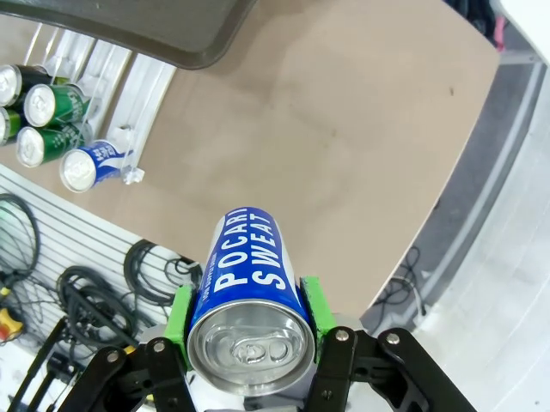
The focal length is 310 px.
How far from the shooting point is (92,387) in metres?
0.073

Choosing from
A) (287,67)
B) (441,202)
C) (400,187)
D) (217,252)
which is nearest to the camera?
(217,252)

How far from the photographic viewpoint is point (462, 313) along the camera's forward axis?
4.741 feet

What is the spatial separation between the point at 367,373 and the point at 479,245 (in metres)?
1.891

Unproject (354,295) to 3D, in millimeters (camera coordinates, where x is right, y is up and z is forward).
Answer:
(149, -156, 562)

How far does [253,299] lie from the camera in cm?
10.5

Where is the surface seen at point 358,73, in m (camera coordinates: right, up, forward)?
(0.128, 0.216, 0.435)

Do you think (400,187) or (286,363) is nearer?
(286,363)

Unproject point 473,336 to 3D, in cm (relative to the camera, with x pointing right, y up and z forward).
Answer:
(100.4, -62.6, 127.0)

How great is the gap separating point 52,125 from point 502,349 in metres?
1.645

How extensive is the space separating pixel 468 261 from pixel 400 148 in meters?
1.527

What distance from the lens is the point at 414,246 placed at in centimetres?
165.8

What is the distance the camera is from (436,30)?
0.417 m

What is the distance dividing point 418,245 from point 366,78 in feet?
4.779

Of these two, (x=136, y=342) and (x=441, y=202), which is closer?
(x=136, y=342)

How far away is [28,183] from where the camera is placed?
1.903ft

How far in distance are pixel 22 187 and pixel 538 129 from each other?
2346 millimetres

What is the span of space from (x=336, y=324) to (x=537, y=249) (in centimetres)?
159.4

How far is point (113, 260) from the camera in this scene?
0.656 meters

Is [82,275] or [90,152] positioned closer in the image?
[90,152]

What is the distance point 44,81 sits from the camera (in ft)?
1.046

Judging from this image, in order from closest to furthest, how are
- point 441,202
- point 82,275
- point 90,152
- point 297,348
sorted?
point 297,348
point 90,152
point 82,275
point 441,202

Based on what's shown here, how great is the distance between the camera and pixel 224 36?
26.0 cm
